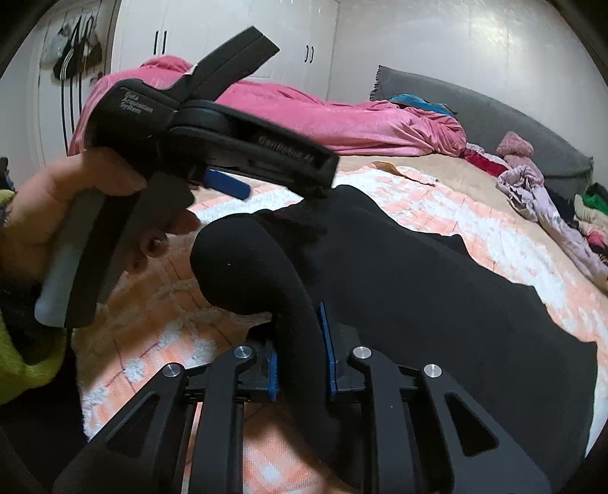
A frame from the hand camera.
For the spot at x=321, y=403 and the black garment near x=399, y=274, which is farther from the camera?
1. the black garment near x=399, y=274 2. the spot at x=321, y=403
1
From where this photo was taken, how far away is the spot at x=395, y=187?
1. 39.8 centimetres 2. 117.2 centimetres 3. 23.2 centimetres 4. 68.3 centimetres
1
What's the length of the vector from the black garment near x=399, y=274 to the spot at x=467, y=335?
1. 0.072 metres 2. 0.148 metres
1
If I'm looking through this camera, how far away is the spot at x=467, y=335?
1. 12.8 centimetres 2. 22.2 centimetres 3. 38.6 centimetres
1
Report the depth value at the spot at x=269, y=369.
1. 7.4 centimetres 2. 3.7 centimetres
1
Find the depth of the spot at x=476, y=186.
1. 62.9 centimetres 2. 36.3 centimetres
1
